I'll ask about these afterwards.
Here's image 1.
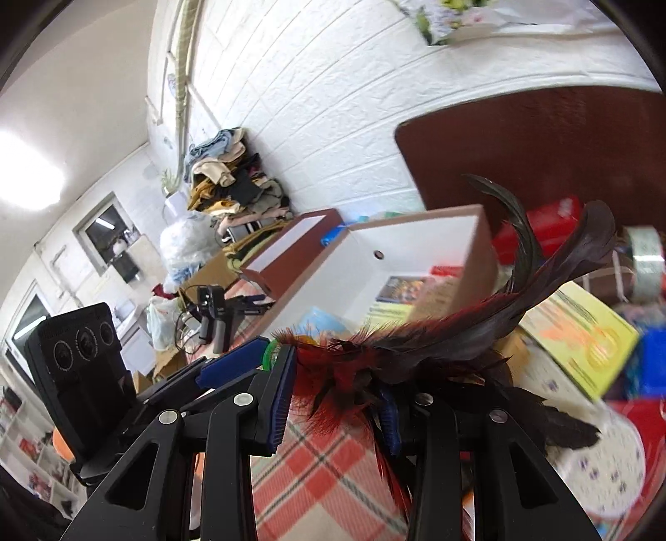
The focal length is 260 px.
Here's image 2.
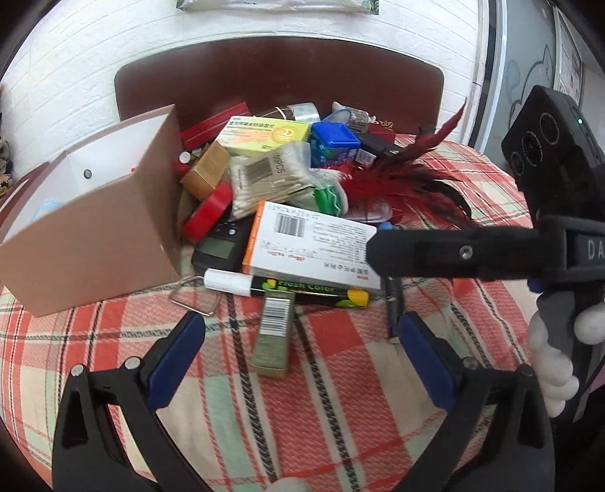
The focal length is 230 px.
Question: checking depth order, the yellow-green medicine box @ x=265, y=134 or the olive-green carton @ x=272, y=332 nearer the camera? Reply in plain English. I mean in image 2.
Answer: Between the yellow-green medicine box @ x=265, y=134 and the olive-green carton @ x=272, y=332, the one that comes first in depth is the olive-green carton.

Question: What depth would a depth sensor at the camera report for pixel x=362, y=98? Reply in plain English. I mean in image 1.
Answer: In camera coordinates, pixel x=362, y=98 has a depth of 39.2 cm.

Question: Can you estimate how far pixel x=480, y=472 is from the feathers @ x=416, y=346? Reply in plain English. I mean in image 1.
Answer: In the real scene, the feathers @ x=416, y=346 and pixel x=480, y=472 are separated by 5.4 cm, point to point.

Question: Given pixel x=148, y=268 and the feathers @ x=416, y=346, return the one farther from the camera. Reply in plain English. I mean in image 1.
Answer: In terms of distance to the camera, between pixel x=148, y=268 and the feathers @ x=416, y=346 the larger belongs to pixel x=148, y=268.

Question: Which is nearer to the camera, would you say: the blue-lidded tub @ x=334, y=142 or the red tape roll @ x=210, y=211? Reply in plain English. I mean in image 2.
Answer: Between the blue-lidded tub @ x=334, y=142 and the red tape roll @ x=210, y=211, the one closer to the camera is the red tape roll.

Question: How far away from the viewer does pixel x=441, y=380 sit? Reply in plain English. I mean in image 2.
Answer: Pixel x=441, y=380 is at a depth of 6.2 cm.

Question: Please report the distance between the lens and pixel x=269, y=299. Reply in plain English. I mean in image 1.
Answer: Measured from the camera, pixel x=269, y=299 is 70.9 cm away.

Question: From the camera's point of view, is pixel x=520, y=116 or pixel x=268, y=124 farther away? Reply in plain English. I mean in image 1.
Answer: Ranking pixel x=268, y=124 and pixel x=520, y=116 by depth, the farther comes out as pixel x=268, y=124.

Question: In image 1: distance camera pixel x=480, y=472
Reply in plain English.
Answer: Seen from the camera, pixel x=480, y=472 lies at a depth of 5.1 cm.

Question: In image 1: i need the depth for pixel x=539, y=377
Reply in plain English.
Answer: The range from the camera to pixel x=539, y=377 is 15.9 cm.

